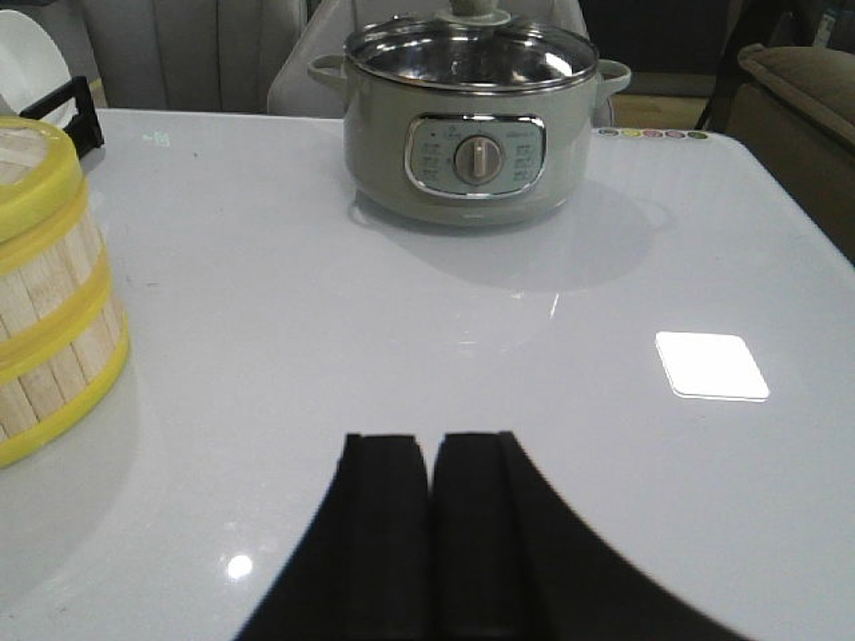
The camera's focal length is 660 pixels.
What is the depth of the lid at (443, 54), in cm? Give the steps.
Physical span ≈ 23.3 cm
Edges: (348, 56), (597, 53)
Span in the image = √((597 - 348)² + (56 - 53)²) = 249 px
Distance from the camera = focal length · physical span / span in the image = 660 · 23.3 / 249 = 61.8 cm
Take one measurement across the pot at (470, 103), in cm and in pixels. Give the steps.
Physical span ≈ 28.1 cm
Edges: (310, 63), (585, 157)
Span in the image = √((585 - 310)² + (157 - 63)²) = 291 px
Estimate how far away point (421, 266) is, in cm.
57.9
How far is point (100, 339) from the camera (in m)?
0.43
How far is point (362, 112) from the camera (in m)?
0.59
